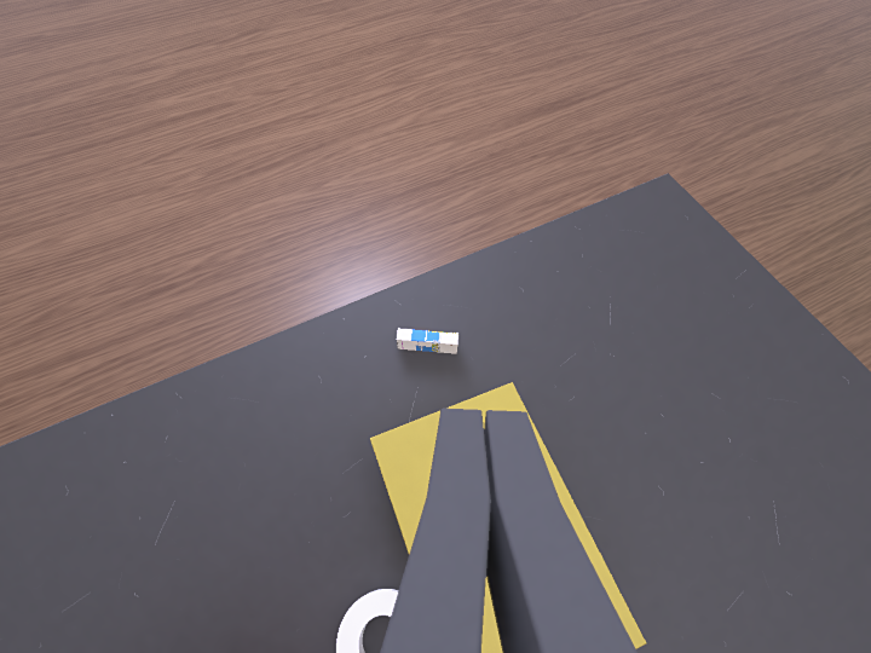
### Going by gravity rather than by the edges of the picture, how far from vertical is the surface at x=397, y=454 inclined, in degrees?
about 90°

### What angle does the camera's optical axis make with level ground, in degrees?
about 62°

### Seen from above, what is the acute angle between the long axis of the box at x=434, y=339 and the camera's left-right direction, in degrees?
about 5°

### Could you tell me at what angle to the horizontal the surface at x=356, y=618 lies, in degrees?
about 0°

